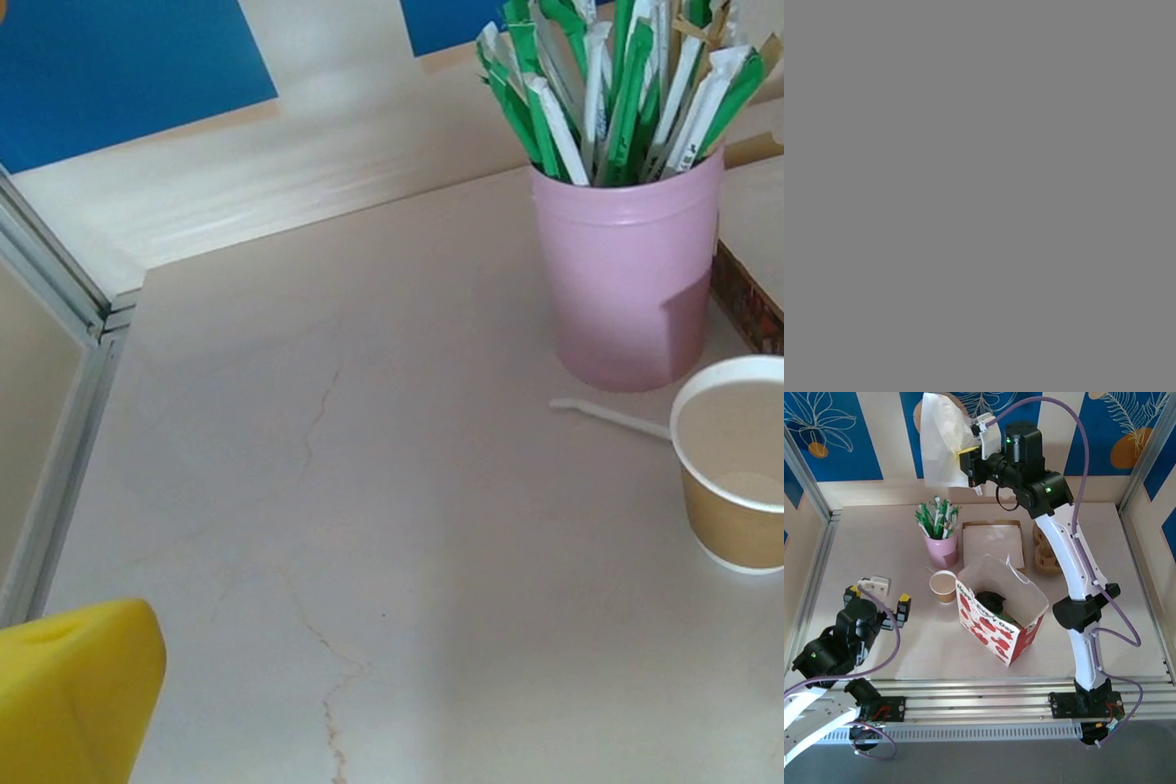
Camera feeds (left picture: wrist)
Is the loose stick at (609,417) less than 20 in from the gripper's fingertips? Yes
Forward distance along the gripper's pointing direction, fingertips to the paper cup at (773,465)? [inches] Roughly 9.5 in
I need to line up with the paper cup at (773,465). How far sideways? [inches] Right by 6.6 in
